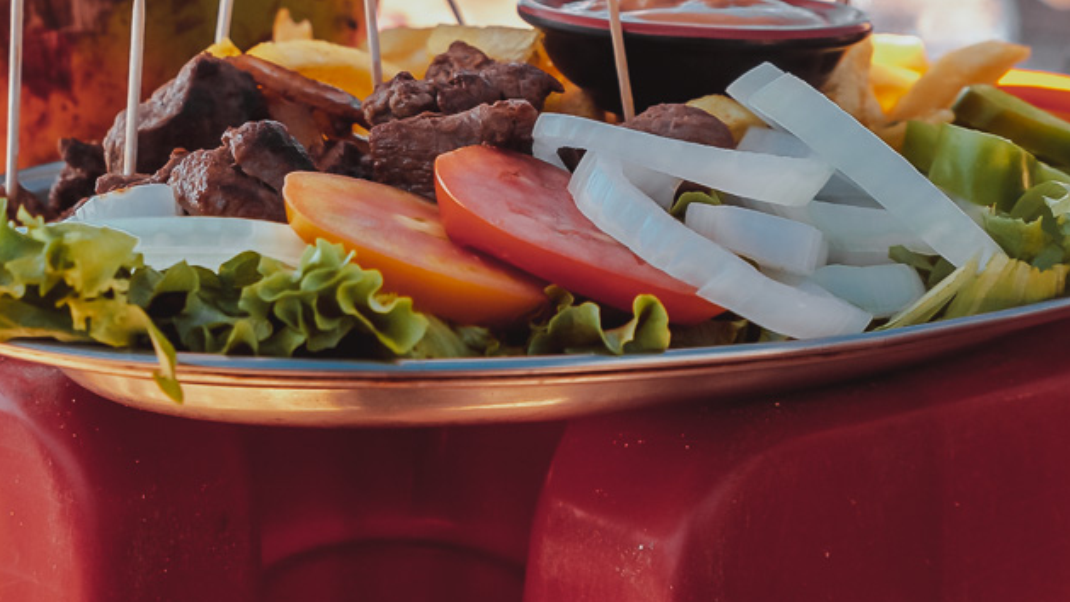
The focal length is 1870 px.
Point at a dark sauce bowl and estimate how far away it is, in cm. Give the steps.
Position in the image: (684, 46)
Opposite edges: (517, 12), (863, 38)
Apparent span = sqrt((863 - 517)**2 + (38 - 12)**2) = 347 px
True span ~ 8.7 cm
Depth = focal length * true span / apparent span = 1870 * 8.7 / 347 = 46.9 cm
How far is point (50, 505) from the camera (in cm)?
42.3
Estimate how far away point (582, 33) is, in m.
0.474
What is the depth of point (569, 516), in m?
0.413
